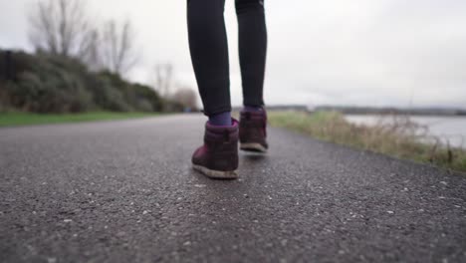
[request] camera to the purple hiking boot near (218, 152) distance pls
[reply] about 76.3 cm
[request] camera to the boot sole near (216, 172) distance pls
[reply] about 77.1 cm
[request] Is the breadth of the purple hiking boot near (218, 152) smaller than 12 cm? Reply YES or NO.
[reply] YES
